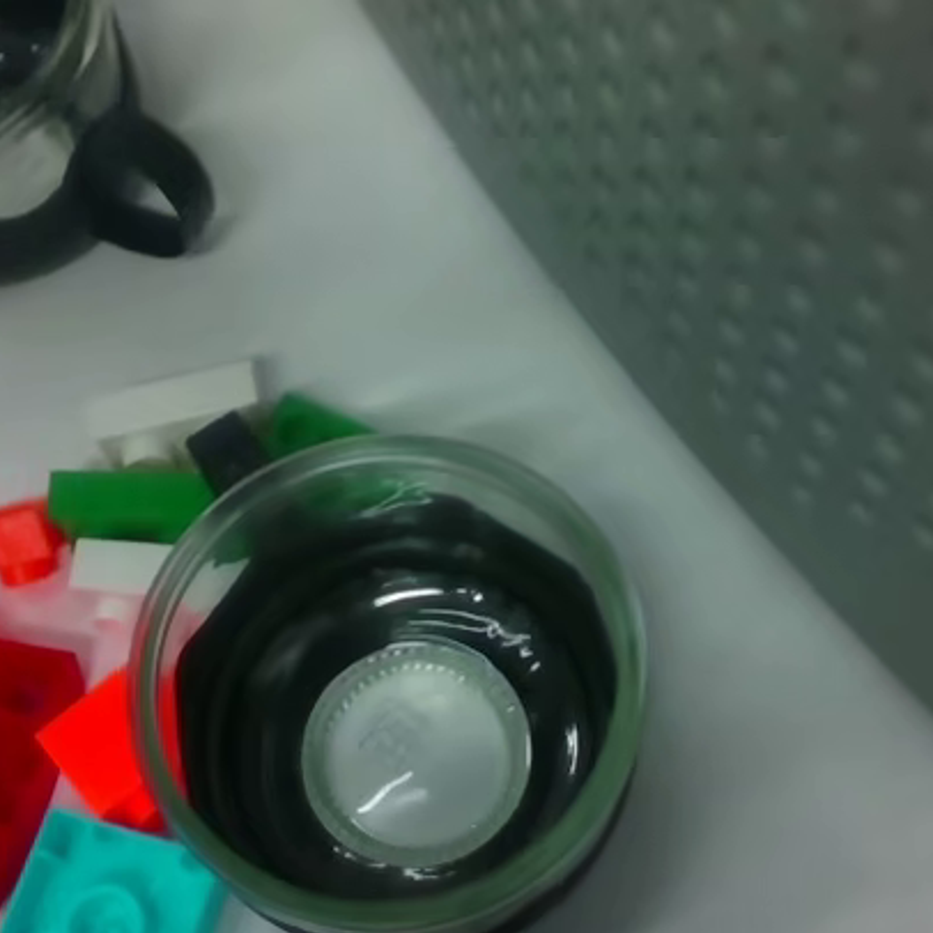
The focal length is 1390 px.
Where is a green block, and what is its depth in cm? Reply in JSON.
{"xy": [143, 504], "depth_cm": 25.4}
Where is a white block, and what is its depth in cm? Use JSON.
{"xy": [139, 423], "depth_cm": 26.0}
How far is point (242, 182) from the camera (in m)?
0.29
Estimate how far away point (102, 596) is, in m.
0.26
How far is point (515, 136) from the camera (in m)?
0.23
